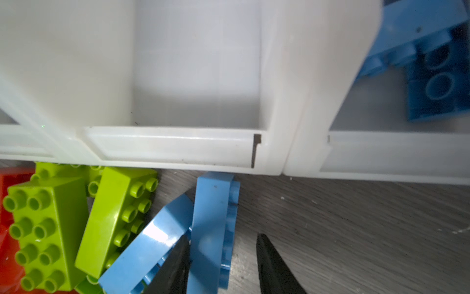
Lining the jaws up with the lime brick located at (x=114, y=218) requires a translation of 2.6 inches to the left and 0.2 inches up.
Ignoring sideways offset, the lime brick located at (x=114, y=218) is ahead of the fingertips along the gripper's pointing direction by 0.4 inches.
